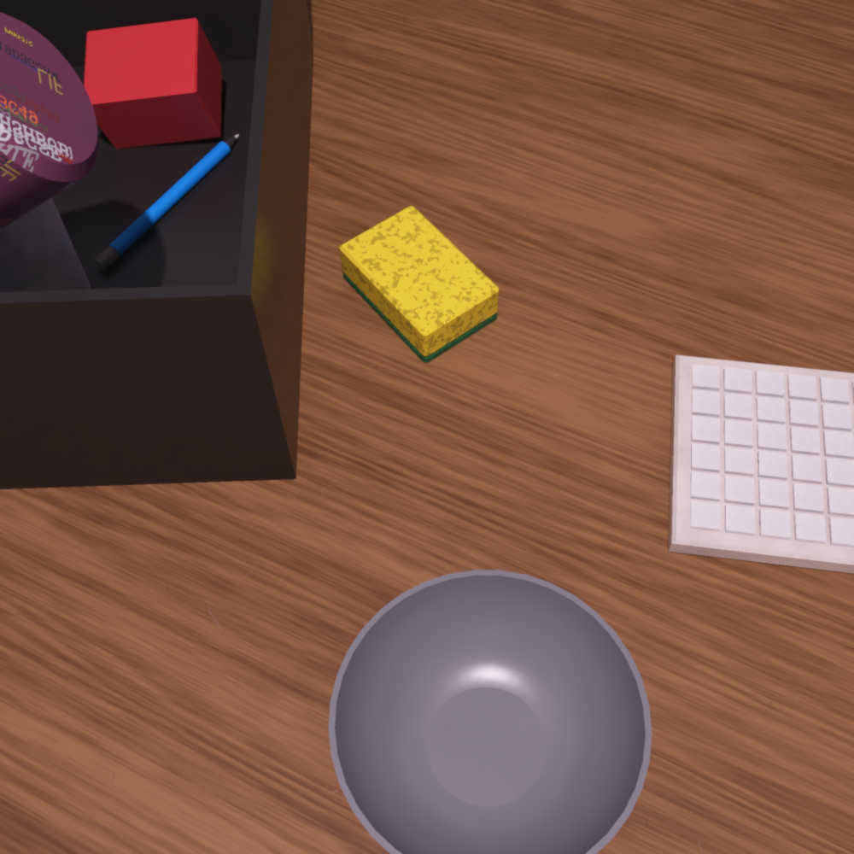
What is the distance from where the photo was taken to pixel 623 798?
0.485 metres

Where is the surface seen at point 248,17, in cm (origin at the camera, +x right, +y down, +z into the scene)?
(-13.3, -30.5, 79.0)

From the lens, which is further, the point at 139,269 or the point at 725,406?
the point at 139,269

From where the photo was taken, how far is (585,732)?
531 millimetres

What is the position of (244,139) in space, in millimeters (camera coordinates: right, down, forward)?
(-133, -210, 775)

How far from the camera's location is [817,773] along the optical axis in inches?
20.86

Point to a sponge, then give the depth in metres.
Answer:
(419,283), 0.663 metres

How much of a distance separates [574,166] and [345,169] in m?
0.164

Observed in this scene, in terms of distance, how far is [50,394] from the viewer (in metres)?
0.544

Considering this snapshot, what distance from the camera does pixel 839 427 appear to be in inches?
24.33

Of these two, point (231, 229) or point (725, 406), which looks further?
point (231, 229)

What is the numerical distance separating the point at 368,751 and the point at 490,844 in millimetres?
72

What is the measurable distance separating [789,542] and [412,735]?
0.231 metres

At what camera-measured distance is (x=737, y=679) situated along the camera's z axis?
1.824 feet

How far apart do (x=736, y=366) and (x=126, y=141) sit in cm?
45.4

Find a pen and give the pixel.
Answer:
(164, 204)

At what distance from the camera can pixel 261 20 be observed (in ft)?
1.922

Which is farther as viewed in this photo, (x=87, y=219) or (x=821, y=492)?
(x=87, y=219)

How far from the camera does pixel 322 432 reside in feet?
2.107
